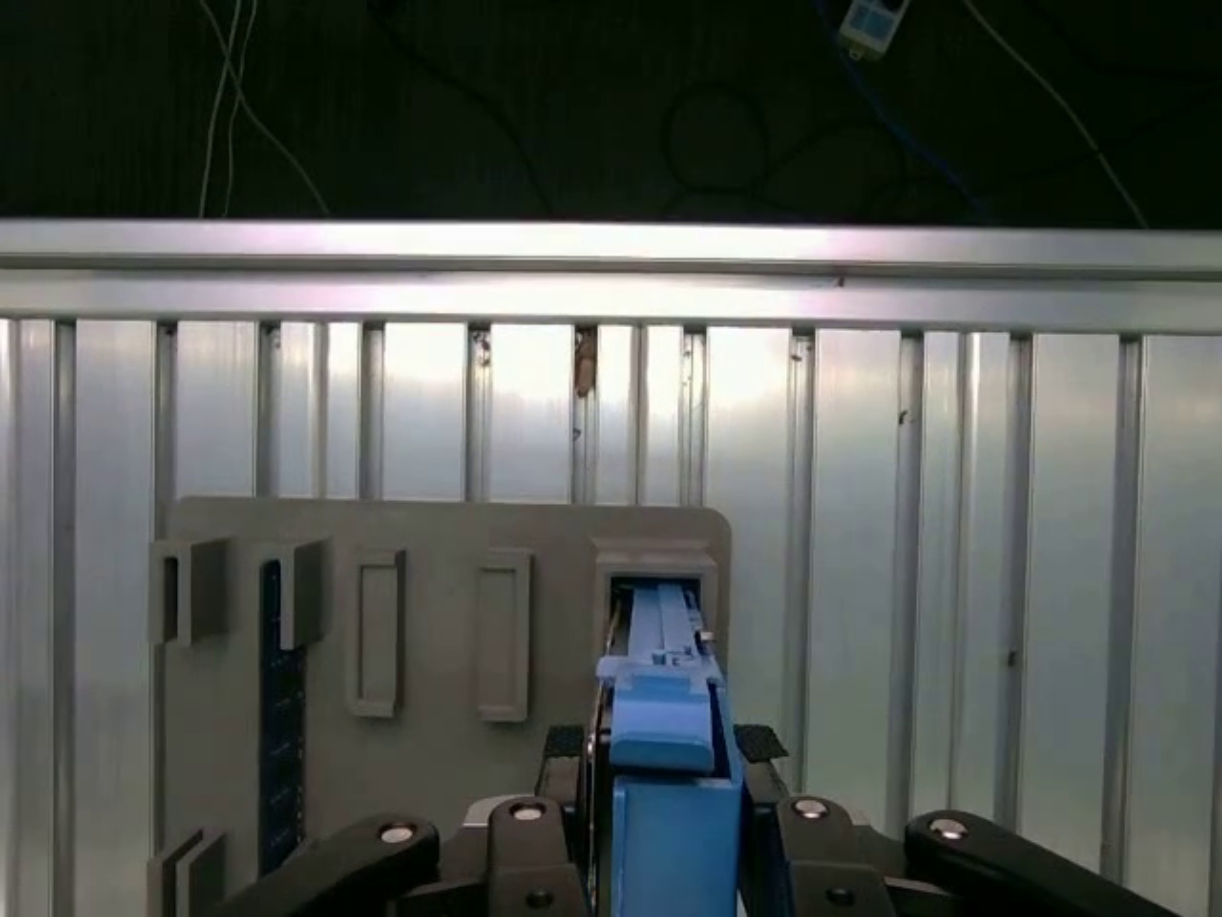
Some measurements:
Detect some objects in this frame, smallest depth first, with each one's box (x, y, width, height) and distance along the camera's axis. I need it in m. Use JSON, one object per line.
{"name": "dark blue strip", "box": [258, 562, 48, 313], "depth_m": 0.263}
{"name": "gray plastic board", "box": [151, 499, 578, 395], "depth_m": 0.275}

